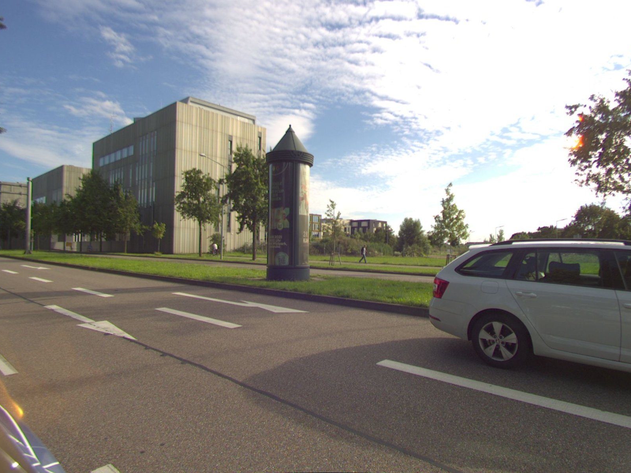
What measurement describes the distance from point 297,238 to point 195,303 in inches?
182

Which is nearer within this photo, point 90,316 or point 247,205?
point 90,316

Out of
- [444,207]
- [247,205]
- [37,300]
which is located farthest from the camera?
[247,205]

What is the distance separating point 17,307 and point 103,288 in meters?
3.63

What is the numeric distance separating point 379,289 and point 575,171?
52.1 feet

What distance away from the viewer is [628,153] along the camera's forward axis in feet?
59.6

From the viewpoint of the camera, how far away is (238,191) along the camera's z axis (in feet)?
116

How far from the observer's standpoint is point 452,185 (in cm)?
2338

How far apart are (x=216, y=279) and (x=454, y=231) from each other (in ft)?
49.6

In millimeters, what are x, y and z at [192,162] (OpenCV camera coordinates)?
(-19923, -11700, 64644)

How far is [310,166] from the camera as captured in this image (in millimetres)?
14134

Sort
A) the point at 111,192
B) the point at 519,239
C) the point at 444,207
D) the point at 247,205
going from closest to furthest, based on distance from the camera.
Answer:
the point at 519,239
the point at 444,207
the point at 247,205
the point at 111,192

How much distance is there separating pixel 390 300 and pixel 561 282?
15.1 ft

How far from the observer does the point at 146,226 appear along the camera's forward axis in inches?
2713

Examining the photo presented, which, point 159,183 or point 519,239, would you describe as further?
point 159,183

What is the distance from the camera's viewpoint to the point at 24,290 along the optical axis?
504 inches

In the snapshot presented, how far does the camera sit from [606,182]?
19.6 m

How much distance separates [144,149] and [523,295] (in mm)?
75155

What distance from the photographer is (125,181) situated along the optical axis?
7558cm

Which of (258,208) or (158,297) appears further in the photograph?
(258,208)

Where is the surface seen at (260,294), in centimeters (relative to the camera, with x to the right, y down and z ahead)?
(-153, 158, 1112)

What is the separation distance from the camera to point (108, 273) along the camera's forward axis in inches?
762

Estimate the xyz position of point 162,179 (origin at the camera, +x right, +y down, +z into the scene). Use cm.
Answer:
(-2488, -906, 6524)
